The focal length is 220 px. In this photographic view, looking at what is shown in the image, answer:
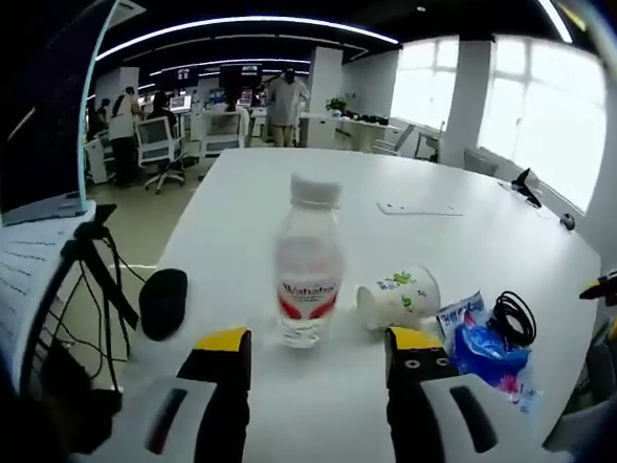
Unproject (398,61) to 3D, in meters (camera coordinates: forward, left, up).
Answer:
(3.464, -1.909, 3.742)

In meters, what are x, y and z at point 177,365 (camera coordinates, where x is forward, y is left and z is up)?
(0.171, 0.141, -0.140)

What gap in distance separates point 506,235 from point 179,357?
0.802 m

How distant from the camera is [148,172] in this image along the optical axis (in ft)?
8.351

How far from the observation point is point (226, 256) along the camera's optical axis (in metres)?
0.324

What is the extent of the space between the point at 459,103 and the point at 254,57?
5203mm

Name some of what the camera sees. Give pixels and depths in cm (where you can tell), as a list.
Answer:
- tipped paper cup (398,296): 21.0 cm
- coiled black cable (515,316)
- flat card (420,206): 53.8 cm
- white table (417,182): 71.8 cm
- laptop (57,140)
- clear water bottle (308,265)

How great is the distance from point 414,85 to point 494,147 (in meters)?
2.225

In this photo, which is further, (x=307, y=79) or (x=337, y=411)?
(x=307, y=79)

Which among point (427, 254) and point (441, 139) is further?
point (441, 139)

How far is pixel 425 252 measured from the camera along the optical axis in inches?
14.54

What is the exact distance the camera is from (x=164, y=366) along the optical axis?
0.166 metres

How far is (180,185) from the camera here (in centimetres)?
239.9

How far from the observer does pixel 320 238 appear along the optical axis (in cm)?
14.1

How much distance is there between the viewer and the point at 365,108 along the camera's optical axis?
16.667 feet

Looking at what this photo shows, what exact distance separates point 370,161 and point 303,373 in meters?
0.842

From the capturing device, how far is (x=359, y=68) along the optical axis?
4971 millimetres

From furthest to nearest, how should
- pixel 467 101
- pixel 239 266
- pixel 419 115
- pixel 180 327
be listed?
pixel 419 115
pixel 467 101
pixel 239 266
pixel 180 327
